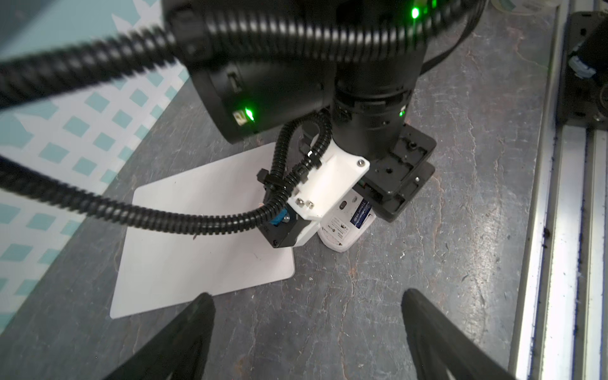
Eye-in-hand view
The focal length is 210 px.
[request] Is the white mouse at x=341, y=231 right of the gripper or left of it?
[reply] right
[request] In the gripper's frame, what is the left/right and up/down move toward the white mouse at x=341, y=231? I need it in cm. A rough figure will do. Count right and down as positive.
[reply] [5, 9]
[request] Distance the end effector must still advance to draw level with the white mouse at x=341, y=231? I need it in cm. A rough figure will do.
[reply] 17
